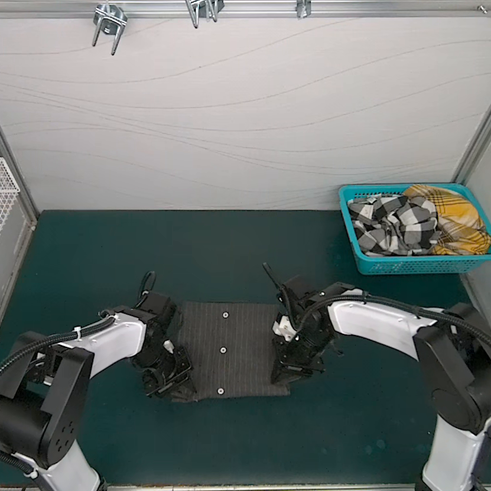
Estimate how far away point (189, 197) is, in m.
1.23
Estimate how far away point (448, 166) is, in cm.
117.1
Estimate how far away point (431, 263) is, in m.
1.05
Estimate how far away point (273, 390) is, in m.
0.88
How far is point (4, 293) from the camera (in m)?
1.13
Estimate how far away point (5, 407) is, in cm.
47.8
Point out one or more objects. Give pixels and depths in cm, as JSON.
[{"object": "teal plastic laundry basket", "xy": [448, 264], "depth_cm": 105.9}, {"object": "yellow plaid shirt", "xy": [462, 231], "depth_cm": 105.5}, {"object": "black white checkered shirt", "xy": [385, 223], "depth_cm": 112.0}]
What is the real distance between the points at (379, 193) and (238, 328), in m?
0.56
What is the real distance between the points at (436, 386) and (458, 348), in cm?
6.9
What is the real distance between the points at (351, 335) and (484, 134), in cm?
71.7
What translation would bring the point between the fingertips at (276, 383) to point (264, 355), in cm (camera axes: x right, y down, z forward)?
-2.2, -5.1, 2.4
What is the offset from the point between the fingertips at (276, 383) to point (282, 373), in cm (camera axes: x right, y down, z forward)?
0.0, -4.4, -8.2
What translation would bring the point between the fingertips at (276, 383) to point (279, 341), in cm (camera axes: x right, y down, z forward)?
-0.2, -9.8, -5.0
